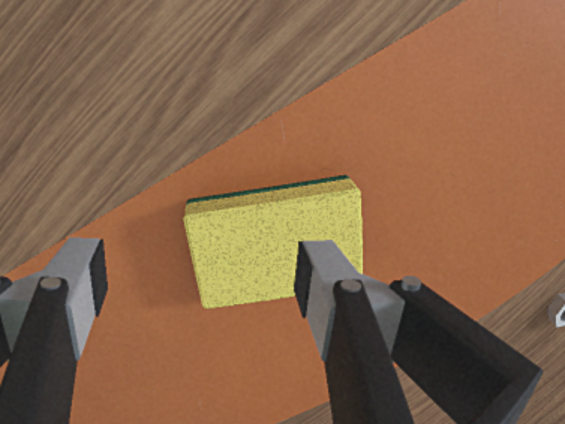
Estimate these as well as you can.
I wonder which is closer to the gripper fingertips, the nut at x=559, y=304 or the sponge at x=266, y=237. Use a full sentence.

Looking at the nut at x=559, y=304 and the sponge at x=266, y=237, the one closer to the robot's fingers is the sponge.

Is the spot at pixel x=450, y=35 located at the right of the gripper, in this picture?

Yes

Looking at the wrist camera feed, what's the up/down separation between the spot at pixel x=450, y=35 and the gripper's pointing line? Measure in cm. Use a full sentence.

The vertical component of the spot at pixel x=450, y=35's offset from the gripper axis, in the wrist image, is 6.5 cm up.

What's the distance to the spot at pixel x=450, y=35 from the camera position? Measure in cm. Use a full sentence.

The distance from the camera to the spot at pixel x=450, y=35 is 23.3 cm.

